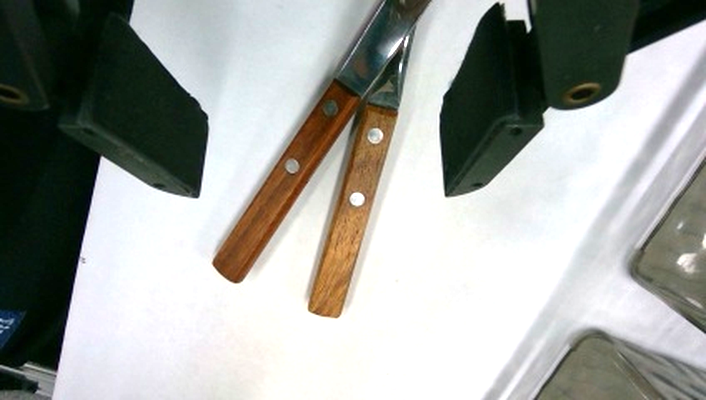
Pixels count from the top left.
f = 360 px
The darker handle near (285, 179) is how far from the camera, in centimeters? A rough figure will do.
Estimated at 15 centimetres.
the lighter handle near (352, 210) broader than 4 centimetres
No
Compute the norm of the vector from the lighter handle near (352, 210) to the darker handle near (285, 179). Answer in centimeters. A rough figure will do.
About 3 centimetres, straight-line.
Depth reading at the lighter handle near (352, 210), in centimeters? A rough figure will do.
15 centimetres or so.
